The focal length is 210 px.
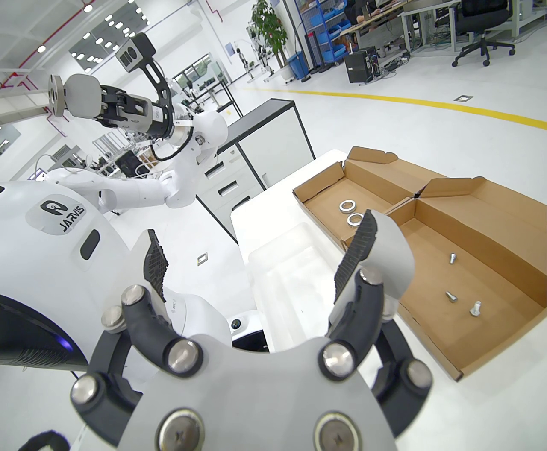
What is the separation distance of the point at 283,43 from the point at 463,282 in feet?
17.564

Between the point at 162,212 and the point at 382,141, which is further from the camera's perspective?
the point at 162,212

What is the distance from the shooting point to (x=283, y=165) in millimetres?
1235

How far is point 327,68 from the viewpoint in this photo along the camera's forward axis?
4635 mm

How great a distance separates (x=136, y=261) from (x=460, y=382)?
19.44 inches

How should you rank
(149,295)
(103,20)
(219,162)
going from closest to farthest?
(149,295) < (219,162) < (103,20)

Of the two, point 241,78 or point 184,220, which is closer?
point 184,220

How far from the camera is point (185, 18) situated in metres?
4.675

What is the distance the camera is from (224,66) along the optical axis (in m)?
5.250

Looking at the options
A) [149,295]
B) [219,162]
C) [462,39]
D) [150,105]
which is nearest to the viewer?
[149,295]

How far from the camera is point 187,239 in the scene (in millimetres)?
2508

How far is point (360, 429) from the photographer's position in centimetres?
4.3

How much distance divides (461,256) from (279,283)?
44.3 centimetres

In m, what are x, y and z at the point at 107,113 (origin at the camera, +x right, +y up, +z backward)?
(-0.237, 0.158, -0.302)

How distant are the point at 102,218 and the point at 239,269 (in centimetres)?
138.9

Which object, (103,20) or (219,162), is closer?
(219,162)

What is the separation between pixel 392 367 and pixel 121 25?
24.325 feet

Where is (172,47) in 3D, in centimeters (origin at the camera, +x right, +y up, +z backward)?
(-229.8, 427.9, -494.1)

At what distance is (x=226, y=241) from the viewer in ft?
6.838

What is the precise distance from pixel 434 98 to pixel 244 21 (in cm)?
493.7

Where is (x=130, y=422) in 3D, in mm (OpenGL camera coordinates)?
(-32, -49, -45)

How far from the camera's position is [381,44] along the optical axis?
132.05 inches

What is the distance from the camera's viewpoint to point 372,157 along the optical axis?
0.795m
